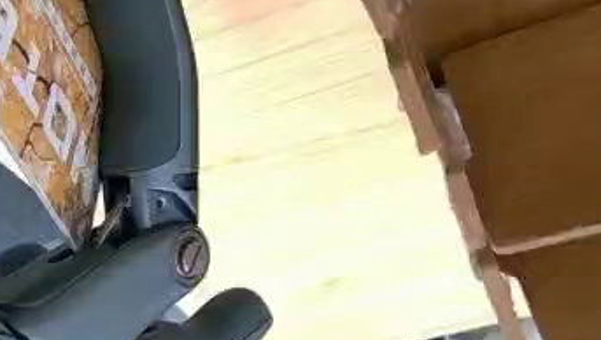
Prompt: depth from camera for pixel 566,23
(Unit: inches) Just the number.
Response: 7.2

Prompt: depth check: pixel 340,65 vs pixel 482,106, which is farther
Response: pixel 340,65

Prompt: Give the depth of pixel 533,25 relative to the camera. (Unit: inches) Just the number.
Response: 7.4

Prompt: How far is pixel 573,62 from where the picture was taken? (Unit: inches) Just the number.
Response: 7.0

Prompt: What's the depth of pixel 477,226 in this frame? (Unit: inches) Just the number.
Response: 6.4

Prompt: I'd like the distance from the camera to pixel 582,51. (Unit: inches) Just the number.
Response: 7.0

